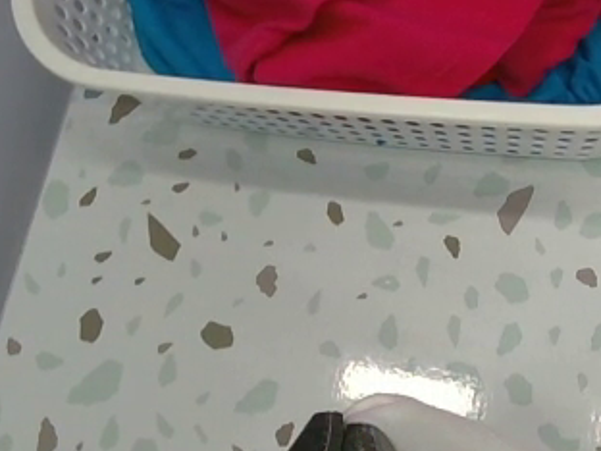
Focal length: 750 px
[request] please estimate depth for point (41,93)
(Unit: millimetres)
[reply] 499 mm
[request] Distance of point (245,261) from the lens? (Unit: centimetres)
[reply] 40.8 cm
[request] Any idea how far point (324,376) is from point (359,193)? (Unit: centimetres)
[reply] 9.8 cm
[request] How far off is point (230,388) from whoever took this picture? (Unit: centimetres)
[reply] 38.5 cm
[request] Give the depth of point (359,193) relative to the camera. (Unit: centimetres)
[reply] 40.1 cm
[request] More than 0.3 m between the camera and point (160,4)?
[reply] yes
